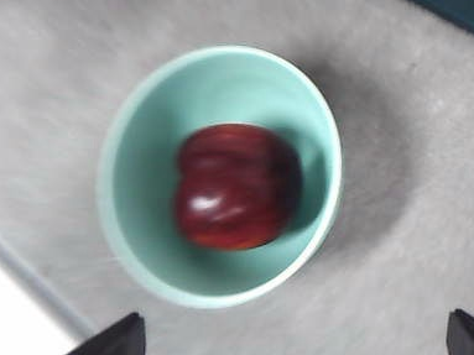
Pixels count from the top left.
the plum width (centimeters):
5.7
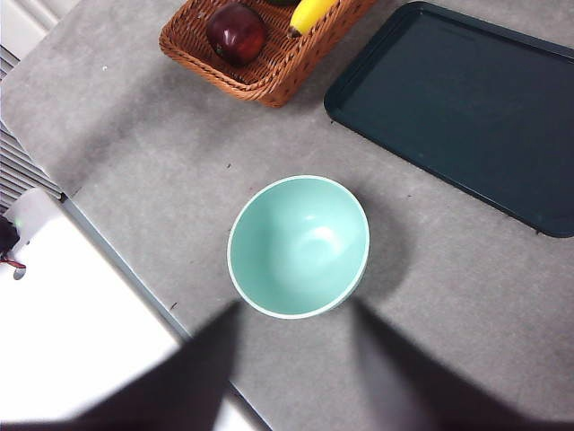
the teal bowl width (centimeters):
12.4
